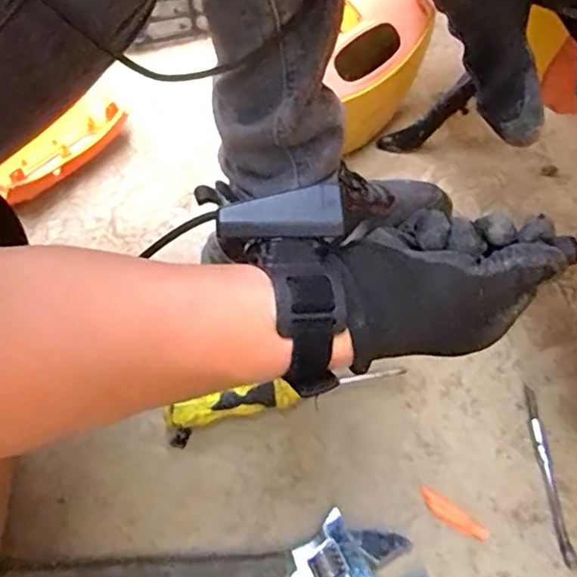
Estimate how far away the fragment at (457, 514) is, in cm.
42.4
